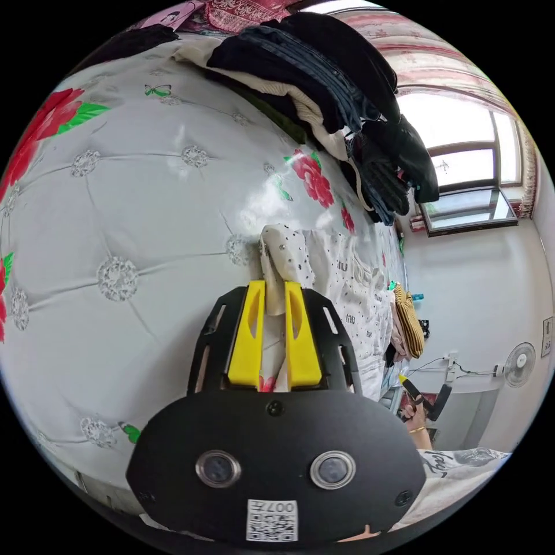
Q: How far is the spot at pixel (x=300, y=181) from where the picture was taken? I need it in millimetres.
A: 313
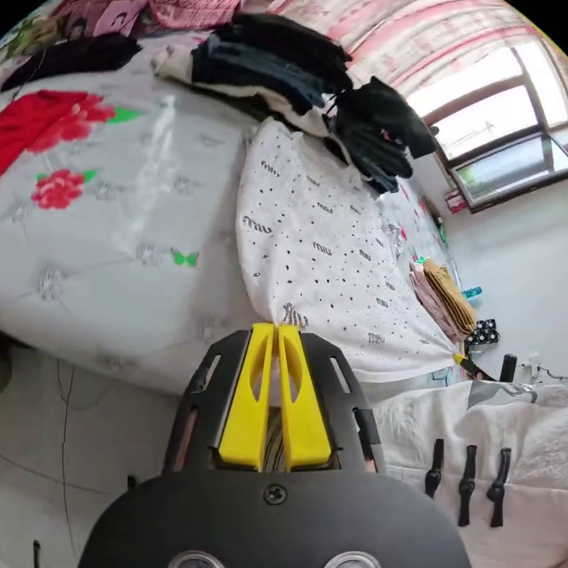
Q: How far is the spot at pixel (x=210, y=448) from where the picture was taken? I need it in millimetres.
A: 53
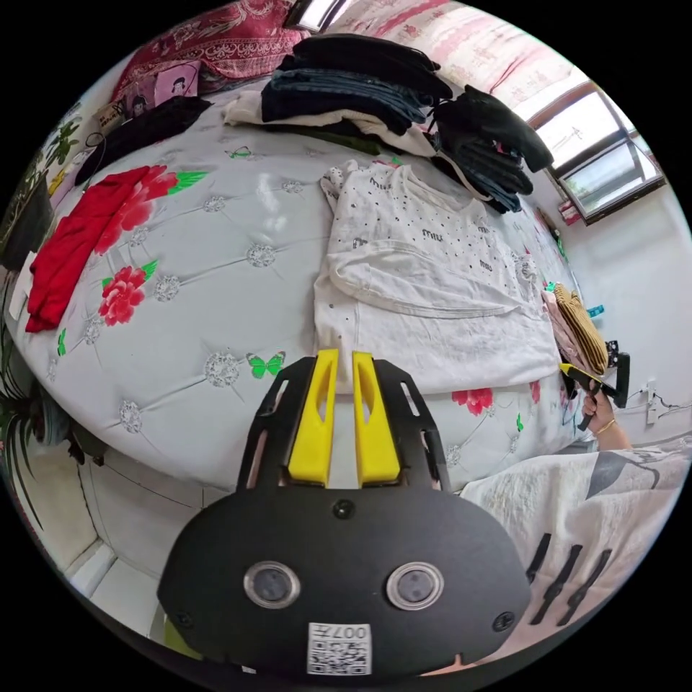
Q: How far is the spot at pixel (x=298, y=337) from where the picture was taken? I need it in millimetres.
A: 246
